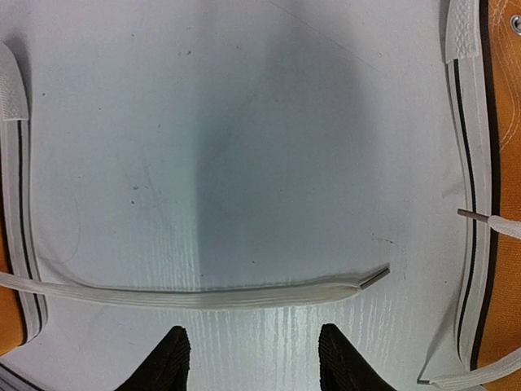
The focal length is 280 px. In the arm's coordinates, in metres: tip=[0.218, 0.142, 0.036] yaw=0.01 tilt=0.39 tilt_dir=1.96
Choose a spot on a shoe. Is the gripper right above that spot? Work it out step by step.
Shoe: pixel (22, 309)
Where the gripper would land: (272, 287)
Gap right in the image ≈ -0.178 m
Gap up in the image ≈ -0.037 m
Image right, in the arm's axes = (cos(yaw), sin(yaw)) = (cos(0.01), sin(0.01)) = (1.000, 0.010)
Image up, in the arm's axes = (-sin(yaw), cos(yaw)) = (-0.010, 1.000)
Move = gap right * image right + gap up * image up = -0.178 * (1.000, 0.010) + (-0.037) * (-0.010, 1.000) = (-0.178, -0.039) m
New position = tip + move = (0.218, 0.142) + (-0.178, -0.039) = (0.040, 0.103) m
Length of the move = sqrt((-0.178)^2 + (-0.039)^2) = 0.182 m
Lined up (within 0.02 m)? 0.182 >= 0.02, so no
